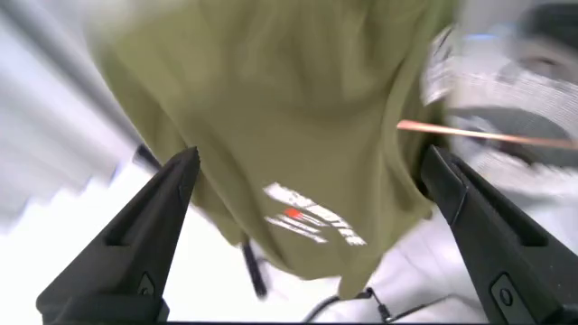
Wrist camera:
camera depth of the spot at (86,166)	1.39 m.
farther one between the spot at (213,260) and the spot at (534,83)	The spot at (213,260).
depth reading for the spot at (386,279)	1.07 m.
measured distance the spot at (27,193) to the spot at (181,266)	0.85 m.
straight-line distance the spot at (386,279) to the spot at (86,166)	1.44 m.
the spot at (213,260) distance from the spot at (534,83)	1.29 m.
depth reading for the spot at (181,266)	1.23 m.
